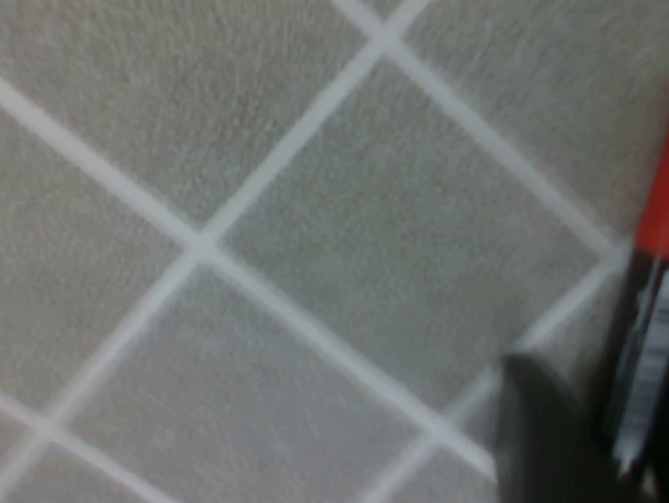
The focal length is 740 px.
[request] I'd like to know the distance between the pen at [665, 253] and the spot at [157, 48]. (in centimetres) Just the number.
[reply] 7.7
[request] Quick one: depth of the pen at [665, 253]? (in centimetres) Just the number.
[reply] 10.8
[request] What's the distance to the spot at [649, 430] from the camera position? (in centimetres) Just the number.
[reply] 11.1
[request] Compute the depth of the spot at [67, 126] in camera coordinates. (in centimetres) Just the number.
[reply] 10.5
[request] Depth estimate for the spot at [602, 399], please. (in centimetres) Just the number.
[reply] 11.7
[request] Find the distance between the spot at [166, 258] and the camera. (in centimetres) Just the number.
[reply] 11.3
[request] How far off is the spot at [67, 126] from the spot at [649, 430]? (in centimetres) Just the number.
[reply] 9.5
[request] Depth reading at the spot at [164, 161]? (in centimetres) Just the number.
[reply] 10.8
